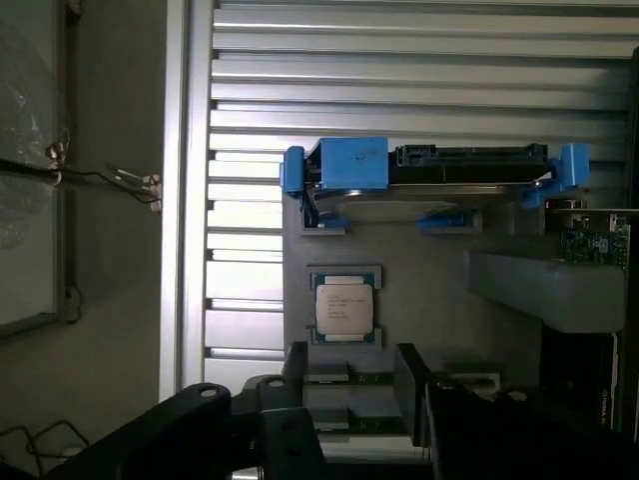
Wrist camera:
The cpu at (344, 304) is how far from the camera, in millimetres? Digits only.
292
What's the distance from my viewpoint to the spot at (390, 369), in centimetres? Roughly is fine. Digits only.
31
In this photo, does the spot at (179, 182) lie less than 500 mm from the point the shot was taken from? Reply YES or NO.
YES.
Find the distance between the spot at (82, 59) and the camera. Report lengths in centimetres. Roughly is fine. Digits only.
111
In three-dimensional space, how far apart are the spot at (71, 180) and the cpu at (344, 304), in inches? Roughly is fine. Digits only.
17
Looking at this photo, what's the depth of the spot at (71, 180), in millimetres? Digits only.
507
